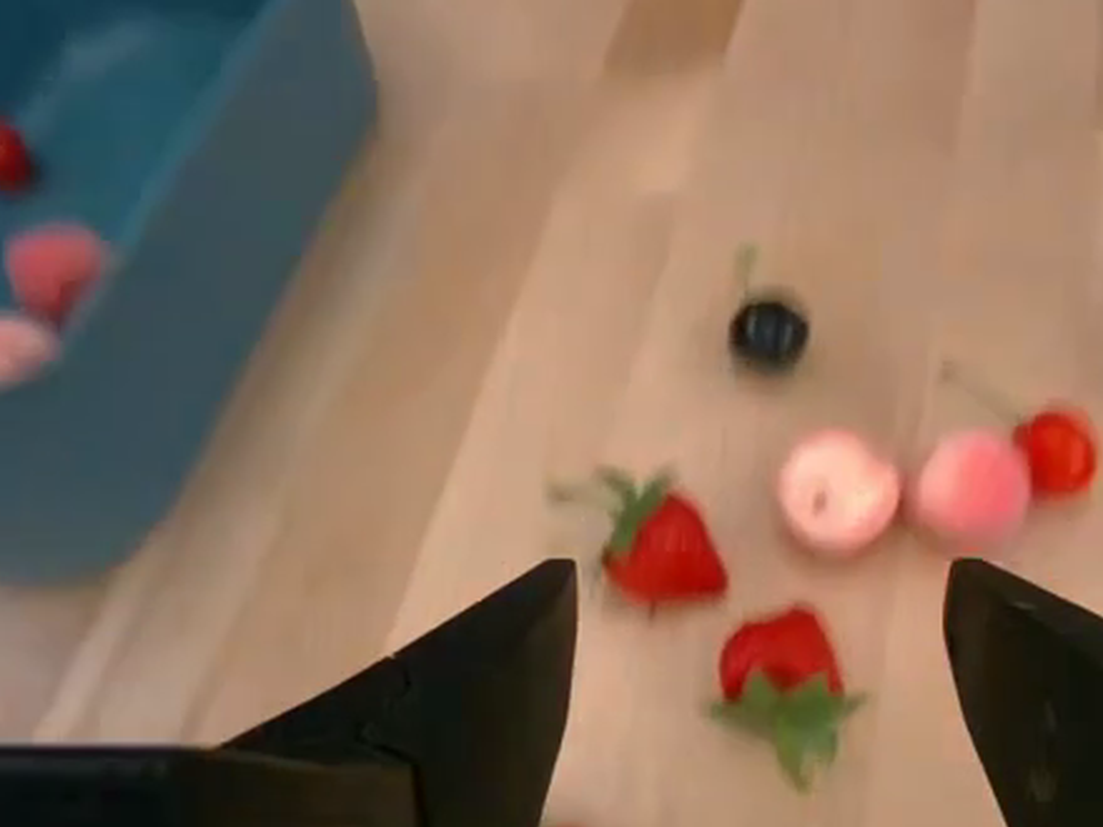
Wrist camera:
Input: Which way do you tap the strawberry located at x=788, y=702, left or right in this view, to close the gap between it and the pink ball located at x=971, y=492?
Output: Right
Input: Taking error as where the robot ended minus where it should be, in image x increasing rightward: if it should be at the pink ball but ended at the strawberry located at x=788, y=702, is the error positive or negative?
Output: Negative
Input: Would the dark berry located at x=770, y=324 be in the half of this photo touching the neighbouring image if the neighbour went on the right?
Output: Yes
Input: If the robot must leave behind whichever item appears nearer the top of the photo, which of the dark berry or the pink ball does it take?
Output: The pink ball
